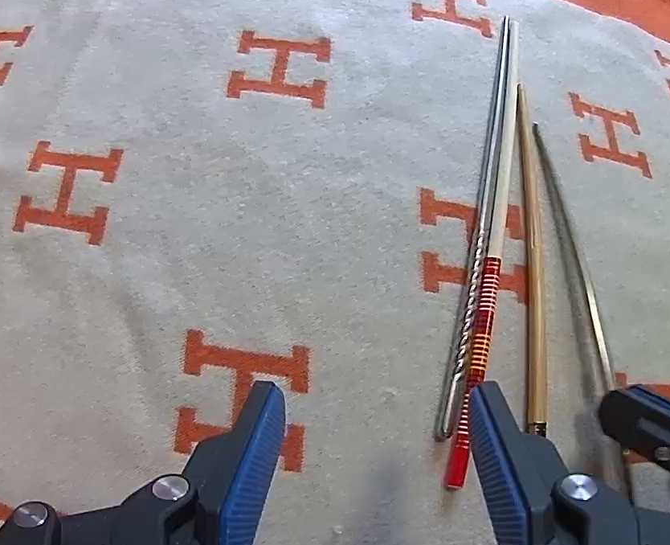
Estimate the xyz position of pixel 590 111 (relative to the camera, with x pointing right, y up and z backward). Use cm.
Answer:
(13.6, 8.7, -23.1)

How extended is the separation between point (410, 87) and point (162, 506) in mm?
204

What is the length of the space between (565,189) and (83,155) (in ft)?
0.722

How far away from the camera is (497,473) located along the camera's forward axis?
84 mm

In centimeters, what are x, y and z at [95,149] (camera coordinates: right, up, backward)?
(-10.7, 5.3, -19.6)

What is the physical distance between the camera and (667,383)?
185 millimetres

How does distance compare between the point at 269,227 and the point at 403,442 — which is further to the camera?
the point at 269,227

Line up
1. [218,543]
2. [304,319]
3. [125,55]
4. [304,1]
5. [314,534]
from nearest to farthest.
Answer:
[218,543] < [314,534] < [304,319] < [125,55] < [304,1]

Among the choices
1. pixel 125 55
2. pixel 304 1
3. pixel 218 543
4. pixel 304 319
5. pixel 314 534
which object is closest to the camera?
pixel 218 543

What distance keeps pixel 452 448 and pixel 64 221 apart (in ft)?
0.582

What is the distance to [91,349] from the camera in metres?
0.169

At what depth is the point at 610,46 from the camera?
25.3cm

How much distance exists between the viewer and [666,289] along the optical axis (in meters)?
0.200

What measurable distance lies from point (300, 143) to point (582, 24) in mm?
205

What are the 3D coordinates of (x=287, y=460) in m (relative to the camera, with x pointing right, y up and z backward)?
(-0.018, -0.066, -0.164)

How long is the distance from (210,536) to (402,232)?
14.3cm

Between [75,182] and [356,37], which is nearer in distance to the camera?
[75,182]

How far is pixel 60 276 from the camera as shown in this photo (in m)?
0.177

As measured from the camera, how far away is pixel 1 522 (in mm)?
142

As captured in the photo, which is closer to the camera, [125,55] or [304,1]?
[125,55]

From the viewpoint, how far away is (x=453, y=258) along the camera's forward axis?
19.5 cm

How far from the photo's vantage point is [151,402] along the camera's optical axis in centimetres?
16.6

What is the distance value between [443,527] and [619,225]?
0.159 metres
